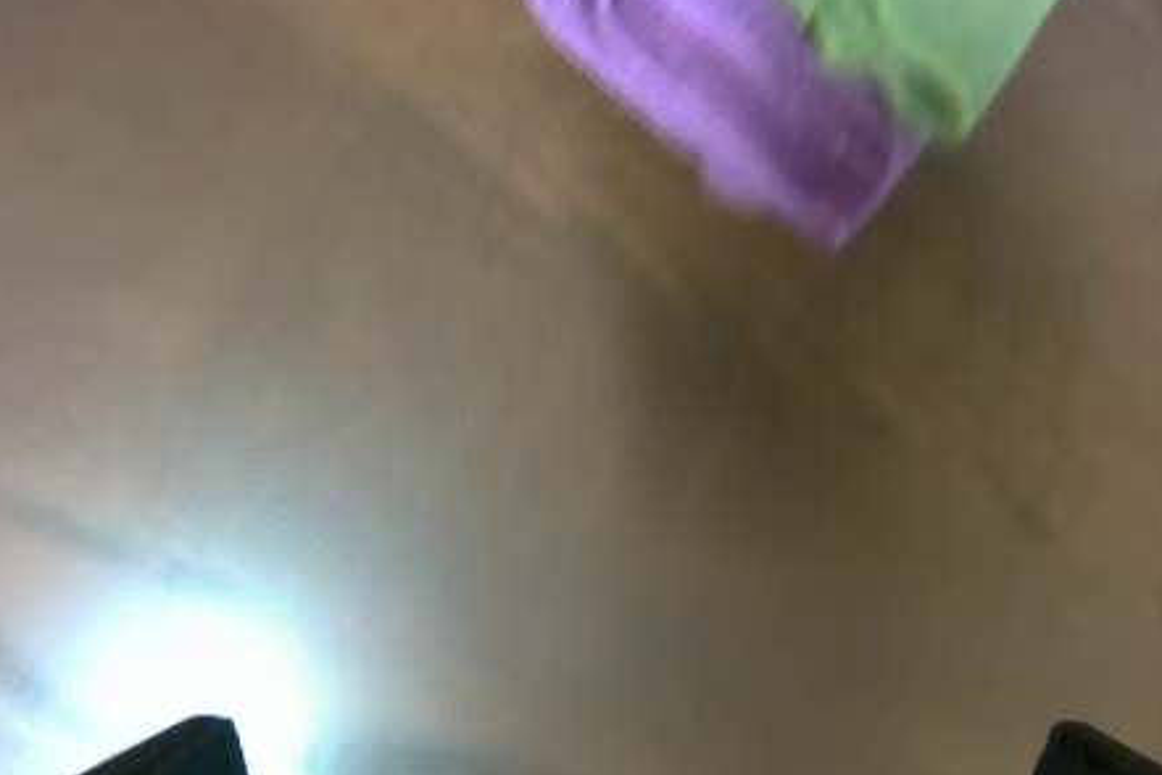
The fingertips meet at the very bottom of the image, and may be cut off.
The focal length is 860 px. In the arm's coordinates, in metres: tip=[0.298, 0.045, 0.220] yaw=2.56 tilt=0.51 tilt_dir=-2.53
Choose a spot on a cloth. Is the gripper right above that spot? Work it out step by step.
Cloth: at (696, 51)
Going straight down, the gripper lands at: (503, 556)
Offset right in the picture ~ 0.059 m
Offset up in the picture ~ 0.171 m
Picture right, in the arm's axes = (cos(yaw), sin(yaw)) = (cos(2.56), sin(2.56)) = (-0.836, 0.549)
Picture up, in the arm's axes = (-sin(yaw), cos(yaw)) = (-0.549, -0.836)
Move = offset right * picture right + offset up * picture up = 0.059 * (-0.836, 0.549) + 0.171 * (-0.549, -0.836) = (-0.143, -0.111) m
New position = tip + move = (0.298, 0.045) + (-0.143, -0.111) = (0.155, -0.066) m
Length of the move = sqrt((-0.143)**2 + (-0.111)**2) = 0.181 m
Lined up (within 0.02 m)? 0.181 >= 0.02, so no
